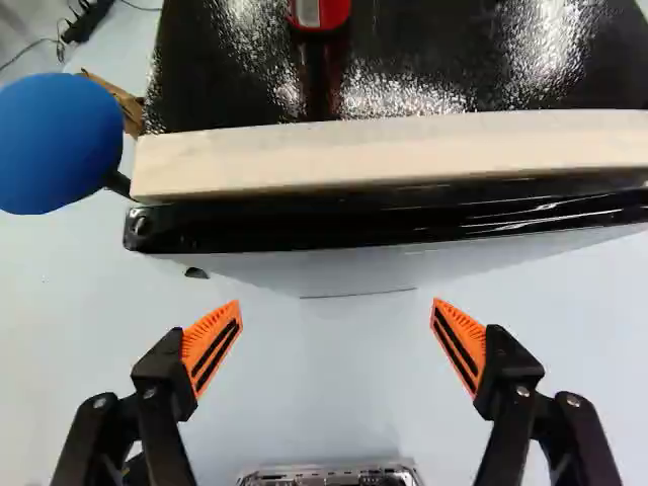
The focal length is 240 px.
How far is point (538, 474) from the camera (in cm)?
79.7
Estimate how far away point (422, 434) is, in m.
0.827
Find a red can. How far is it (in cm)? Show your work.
Pixel: (311, 15)
Endpoints: (288, 15), (348, 15)
Apparent size = 348 - 288 = 60 px
Real size ≈ 5.0 cm
Distance from the camera = focal length × real size / apparent size = 240 × 5.0 / 60 = 20.0 cm
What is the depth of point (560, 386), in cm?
86.2
